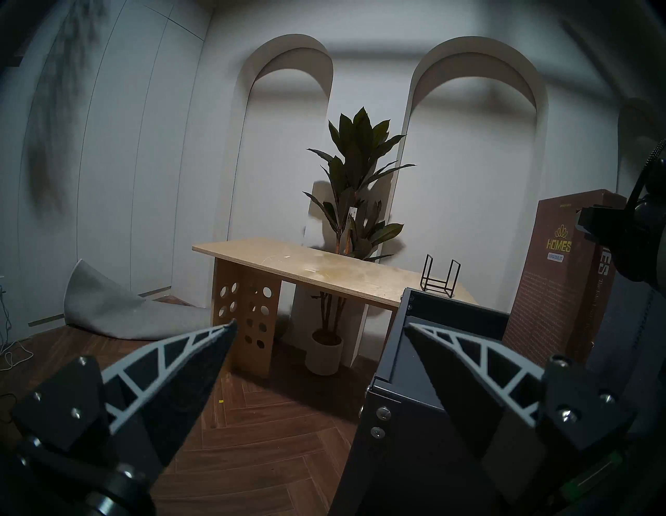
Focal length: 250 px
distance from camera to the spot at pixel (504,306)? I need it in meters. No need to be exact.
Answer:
1.4
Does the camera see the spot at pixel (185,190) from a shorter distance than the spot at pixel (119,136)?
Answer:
No.
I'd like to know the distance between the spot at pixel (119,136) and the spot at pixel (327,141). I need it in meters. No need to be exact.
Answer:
1.4
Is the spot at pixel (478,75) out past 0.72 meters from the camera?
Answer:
Yes.
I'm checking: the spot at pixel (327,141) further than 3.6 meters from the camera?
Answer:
No.
